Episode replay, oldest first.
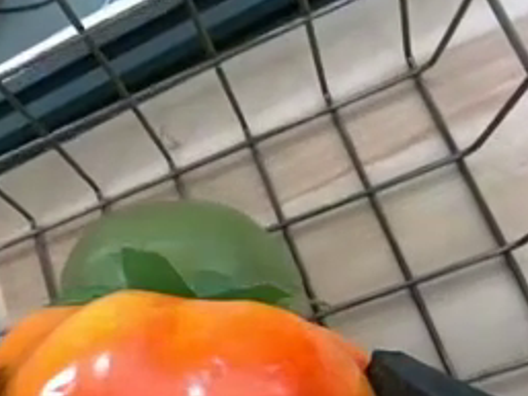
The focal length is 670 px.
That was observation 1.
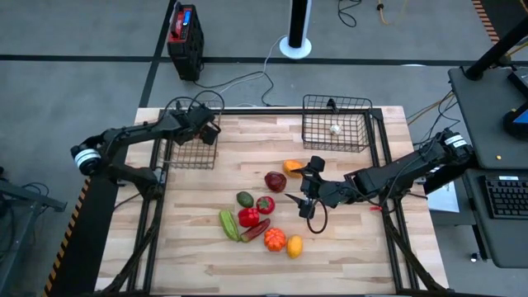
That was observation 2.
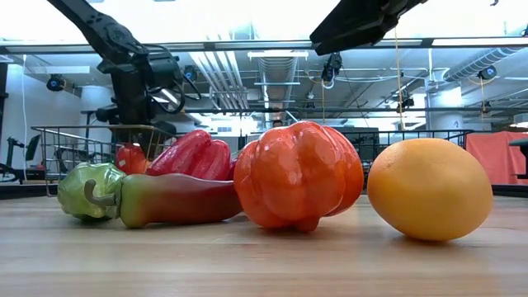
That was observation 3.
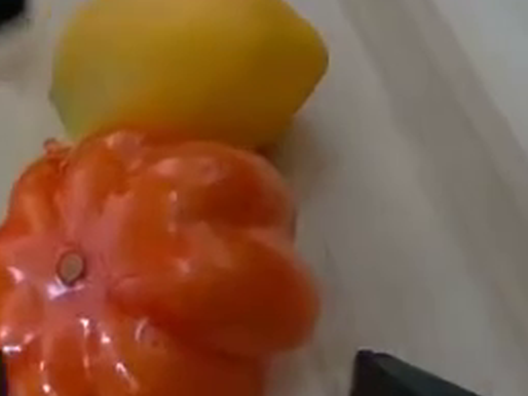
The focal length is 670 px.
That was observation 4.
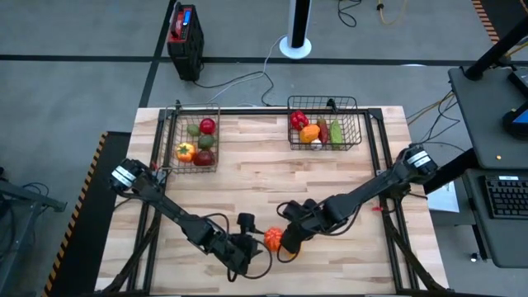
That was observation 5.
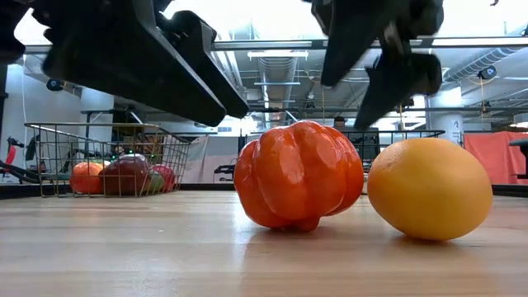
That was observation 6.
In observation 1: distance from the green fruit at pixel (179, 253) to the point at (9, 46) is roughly one hundred twenty-two centimetres
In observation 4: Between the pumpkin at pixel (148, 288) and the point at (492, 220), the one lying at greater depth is the point at (492, 220).
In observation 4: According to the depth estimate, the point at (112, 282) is thirteen centimetres from the camera.
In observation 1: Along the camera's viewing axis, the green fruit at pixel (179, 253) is sixteen centimetres out.
